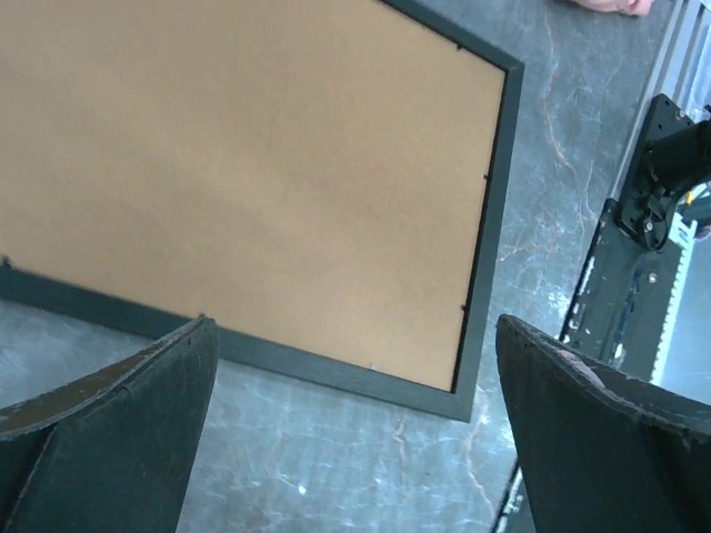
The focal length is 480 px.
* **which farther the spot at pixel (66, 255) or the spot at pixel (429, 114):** The spot at pixel (429, 114).
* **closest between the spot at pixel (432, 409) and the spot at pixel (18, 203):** The spot at pixel (18, 203).
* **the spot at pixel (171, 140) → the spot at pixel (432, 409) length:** 26.6 centimetres.
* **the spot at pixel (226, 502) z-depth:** 31.4 centimetres.
